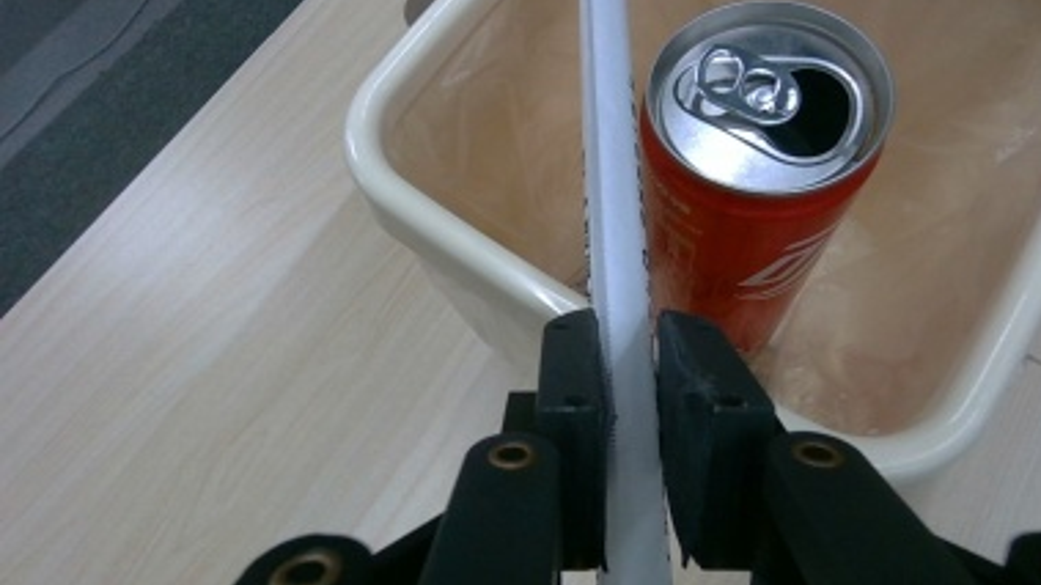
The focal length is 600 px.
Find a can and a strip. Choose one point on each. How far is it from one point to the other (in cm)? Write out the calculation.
Can: at (748, 199), depth ≈ 12.9 cm
Strip: at (613, 251), depth ≈ 11.8 cm
Offset across the image ≈ 3.2 cm
Depth offset = 12.9 - 11.8 = 1.1 cm
Straight-line distance = sqrt(offset across the image^2 + depth offset^2) = sqrt(3.2^2 + 1.1^2) = 3.4 cm
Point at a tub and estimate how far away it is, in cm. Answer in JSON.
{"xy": [413, 226], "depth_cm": 13.3}
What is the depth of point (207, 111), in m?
0.346
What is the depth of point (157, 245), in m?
0.317
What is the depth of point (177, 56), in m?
1.231
